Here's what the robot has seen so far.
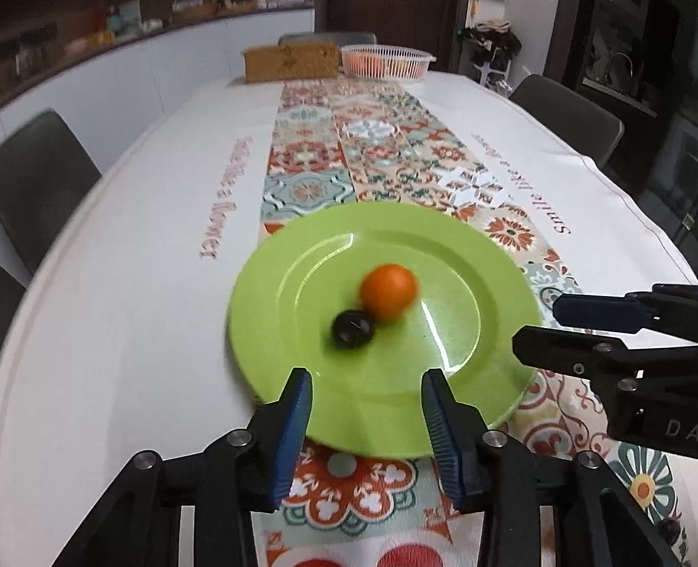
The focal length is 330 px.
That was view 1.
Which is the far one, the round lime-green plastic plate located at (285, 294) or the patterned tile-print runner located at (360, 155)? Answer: the patterned tile-print runner
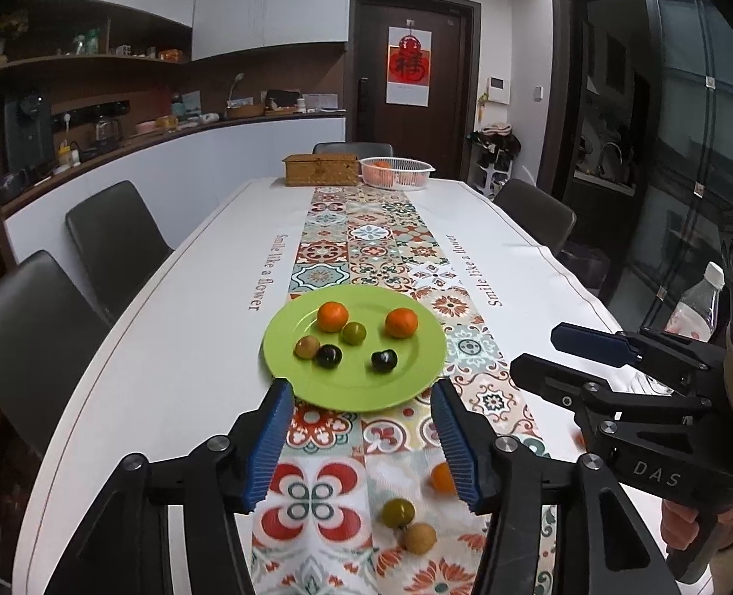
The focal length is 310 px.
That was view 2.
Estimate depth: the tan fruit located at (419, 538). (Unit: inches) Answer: ~6.9in
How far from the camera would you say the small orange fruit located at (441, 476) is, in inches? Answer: ~8.6in
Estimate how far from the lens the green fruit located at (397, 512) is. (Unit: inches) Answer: ~7.6in
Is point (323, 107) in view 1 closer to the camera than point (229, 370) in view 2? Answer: no
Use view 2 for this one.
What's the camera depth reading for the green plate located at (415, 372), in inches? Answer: ~12.9in
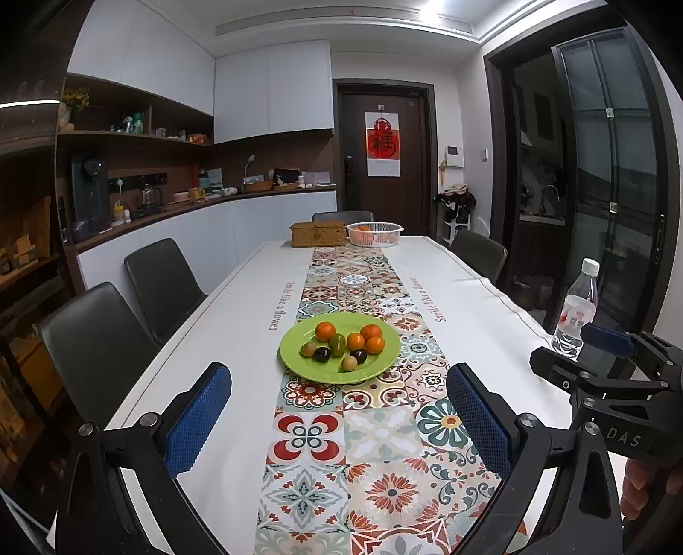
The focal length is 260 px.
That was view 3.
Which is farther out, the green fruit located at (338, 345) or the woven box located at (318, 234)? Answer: the woven box
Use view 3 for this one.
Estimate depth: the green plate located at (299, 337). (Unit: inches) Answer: ~19.6in
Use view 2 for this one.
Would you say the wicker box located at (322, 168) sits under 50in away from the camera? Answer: yes
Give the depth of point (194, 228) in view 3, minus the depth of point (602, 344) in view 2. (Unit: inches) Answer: 49.4in
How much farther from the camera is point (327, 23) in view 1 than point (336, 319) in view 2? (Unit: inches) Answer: 48.7in
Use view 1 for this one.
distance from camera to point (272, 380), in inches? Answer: ~7.0in
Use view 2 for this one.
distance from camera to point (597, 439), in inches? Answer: ~2.9in
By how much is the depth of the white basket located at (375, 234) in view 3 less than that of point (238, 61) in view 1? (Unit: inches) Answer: 10.7in
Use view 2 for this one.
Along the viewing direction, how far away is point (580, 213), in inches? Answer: ~70.2in
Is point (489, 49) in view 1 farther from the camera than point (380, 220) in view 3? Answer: no
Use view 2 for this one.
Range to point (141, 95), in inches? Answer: ~48.1in
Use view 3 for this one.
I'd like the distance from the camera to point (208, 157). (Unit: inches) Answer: ~79.8in
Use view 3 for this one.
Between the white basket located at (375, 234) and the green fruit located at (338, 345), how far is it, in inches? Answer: ~29.6in
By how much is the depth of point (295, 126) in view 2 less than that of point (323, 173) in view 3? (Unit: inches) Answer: 18.2in
